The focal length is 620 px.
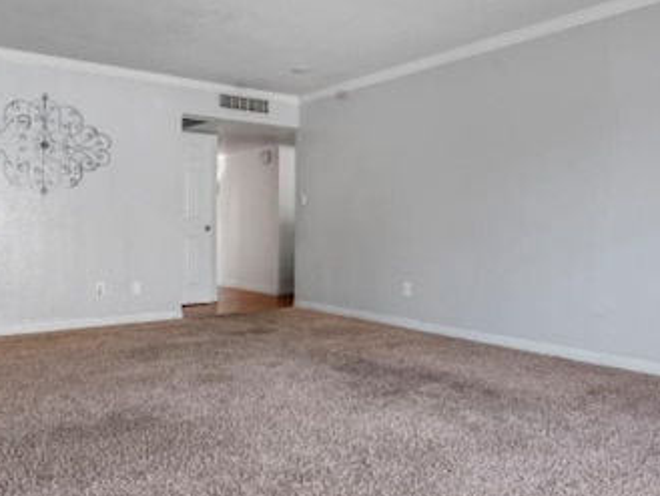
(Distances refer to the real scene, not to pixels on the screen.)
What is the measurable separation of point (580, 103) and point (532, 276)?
4.28 feet

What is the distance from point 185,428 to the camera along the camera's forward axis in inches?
111

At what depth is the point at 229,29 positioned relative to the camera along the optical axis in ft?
15.1

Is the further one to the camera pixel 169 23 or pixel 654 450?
pixel 169 23

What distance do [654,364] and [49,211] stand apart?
489 cm

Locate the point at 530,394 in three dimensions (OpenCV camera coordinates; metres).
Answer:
(1.12, 0.82, 3.47)

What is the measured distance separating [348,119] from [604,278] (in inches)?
123

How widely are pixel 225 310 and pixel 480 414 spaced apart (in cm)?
422

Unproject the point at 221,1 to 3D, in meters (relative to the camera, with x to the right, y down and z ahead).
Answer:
(-0.72, -1.64, 4.03)

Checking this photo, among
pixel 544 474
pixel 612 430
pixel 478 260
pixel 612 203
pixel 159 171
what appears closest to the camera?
pixel 544 474

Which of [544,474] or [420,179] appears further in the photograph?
[420,179]

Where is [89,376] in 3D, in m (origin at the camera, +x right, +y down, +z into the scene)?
(-1.47, 0.78, 3.77)

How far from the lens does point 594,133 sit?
4270mm

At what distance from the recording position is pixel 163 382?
364 cm

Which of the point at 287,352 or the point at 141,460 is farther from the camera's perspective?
the point at 287,352

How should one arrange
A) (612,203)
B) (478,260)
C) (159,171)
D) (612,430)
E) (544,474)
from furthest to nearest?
(159,171) > (478,260) > (612,203) > (612,430) > (544,474)

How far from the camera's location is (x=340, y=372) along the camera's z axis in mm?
3932

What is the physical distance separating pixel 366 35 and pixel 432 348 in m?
2.49

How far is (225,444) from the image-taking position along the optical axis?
2610 mm

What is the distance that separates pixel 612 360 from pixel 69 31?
181 inches

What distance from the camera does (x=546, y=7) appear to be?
4.17 meters

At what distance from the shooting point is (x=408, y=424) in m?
2.91

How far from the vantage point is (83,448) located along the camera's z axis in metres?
2.55
